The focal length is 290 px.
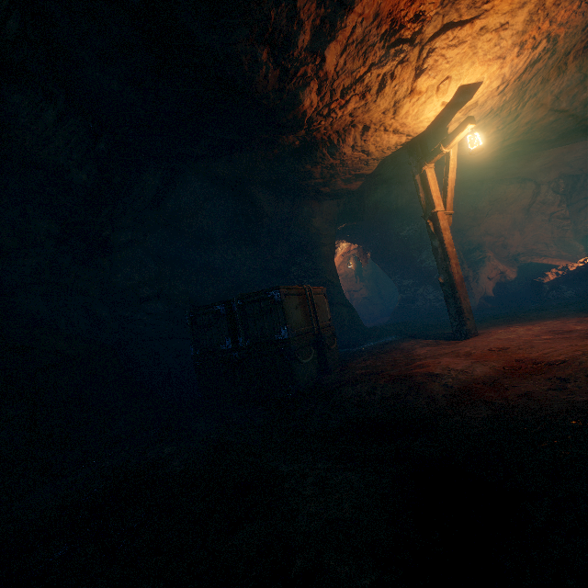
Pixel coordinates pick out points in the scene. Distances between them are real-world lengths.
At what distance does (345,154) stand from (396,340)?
16.5 ft

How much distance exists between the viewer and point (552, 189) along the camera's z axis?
12.9m

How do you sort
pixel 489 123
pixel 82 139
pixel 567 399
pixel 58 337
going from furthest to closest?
pixel 489 123 → pixel 82 139 → pixel 58 337 → pixel 567 399

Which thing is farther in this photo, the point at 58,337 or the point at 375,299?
the point at 375,299

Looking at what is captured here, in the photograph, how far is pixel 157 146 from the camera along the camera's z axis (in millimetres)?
5941

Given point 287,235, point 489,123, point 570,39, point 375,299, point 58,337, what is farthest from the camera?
point 375,299

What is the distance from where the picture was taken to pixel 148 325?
7.39 m

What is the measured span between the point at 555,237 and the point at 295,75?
1588cm

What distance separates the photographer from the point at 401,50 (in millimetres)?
4375

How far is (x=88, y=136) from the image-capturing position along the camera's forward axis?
4871mm

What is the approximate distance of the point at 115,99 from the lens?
15.3ft

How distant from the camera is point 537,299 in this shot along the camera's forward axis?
1196cm

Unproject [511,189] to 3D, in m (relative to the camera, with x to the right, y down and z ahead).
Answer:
(9.11, -4.37, 12.32)

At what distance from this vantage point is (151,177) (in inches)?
255

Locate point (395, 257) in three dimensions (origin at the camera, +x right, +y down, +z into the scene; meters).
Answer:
(4.97, -1.78, 14.39)

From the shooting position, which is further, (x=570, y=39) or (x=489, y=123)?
(x=489, y=123)

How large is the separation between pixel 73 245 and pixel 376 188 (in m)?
9.12

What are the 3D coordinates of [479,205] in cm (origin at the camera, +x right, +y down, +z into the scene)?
(795, -381, 1263)

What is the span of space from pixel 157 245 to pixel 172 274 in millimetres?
930

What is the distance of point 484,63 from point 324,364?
6019 millimetres

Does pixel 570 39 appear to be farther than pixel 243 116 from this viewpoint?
Yes

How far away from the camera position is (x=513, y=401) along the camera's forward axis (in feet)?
8.95

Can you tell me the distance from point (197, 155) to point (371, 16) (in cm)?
424
